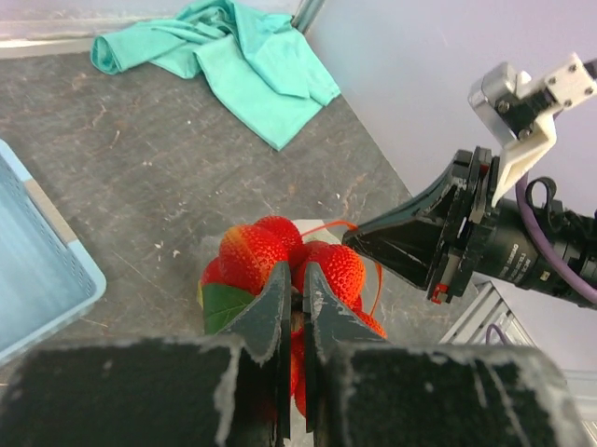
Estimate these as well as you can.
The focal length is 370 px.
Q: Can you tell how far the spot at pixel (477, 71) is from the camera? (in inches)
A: About 25.2 in
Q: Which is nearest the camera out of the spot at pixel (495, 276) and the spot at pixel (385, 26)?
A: The spot at pixel (495, 276)
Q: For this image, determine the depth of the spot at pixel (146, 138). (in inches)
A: About 21.4 in
